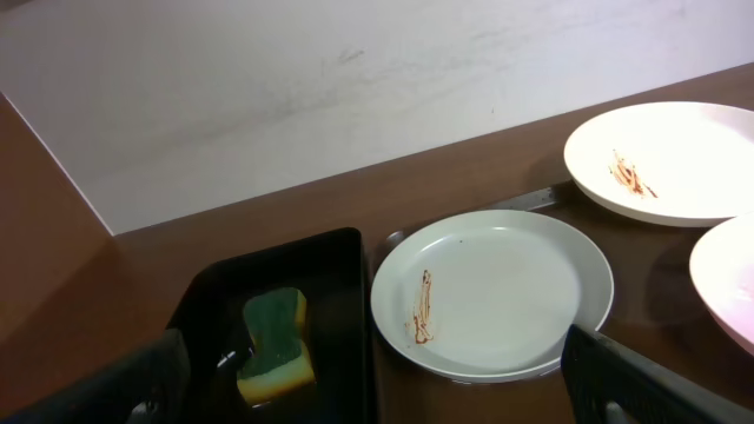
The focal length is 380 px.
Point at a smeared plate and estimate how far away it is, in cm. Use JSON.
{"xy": [514, 269], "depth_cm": 33.3}
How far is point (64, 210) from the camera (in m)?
0.623
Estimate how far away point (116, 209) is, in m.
0.677
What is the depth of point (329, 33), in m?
0.528
